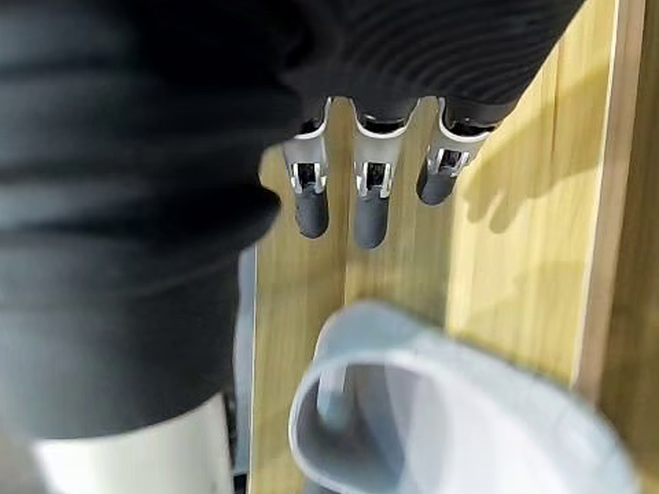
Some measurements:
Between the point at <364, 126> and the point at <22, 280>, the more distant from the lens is the point at <364, 126>.
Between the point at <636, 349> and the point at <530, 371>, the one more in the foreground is the point at <530, 371>.
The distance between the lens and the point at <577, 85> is 6.2 inches.
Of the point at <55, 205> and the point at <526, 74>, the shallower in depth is the point at <55, 205>.
